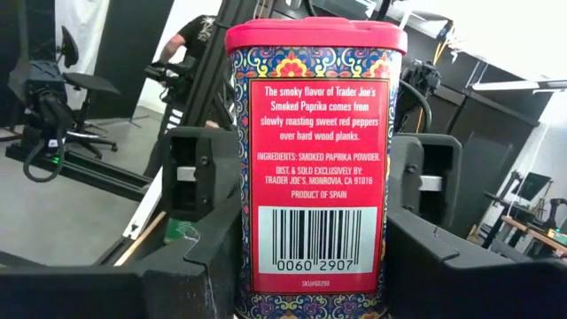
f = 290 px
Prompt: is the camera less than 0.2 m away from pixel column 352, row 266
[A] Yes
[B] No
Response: [A] Yes

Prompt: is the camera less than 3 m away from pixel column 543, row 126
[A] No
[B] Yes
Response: [A] No

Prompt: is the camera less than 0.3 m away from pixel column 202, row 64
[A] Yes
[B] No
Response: [B] No

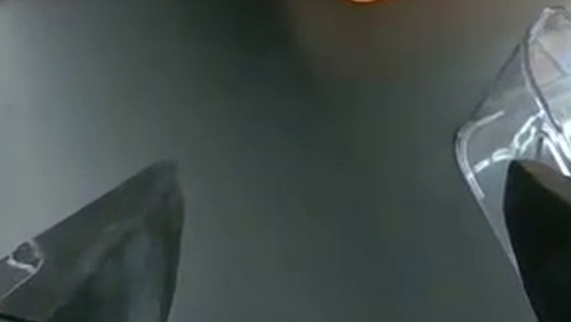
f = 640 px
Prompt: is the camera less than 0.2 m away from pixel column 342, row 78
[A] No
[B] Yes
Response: [A] No

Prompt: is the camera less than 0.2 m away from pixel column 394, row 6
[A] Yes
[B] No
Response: [B] No

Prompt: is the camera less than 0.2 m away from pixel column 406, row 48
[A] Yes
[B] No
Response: [B] No

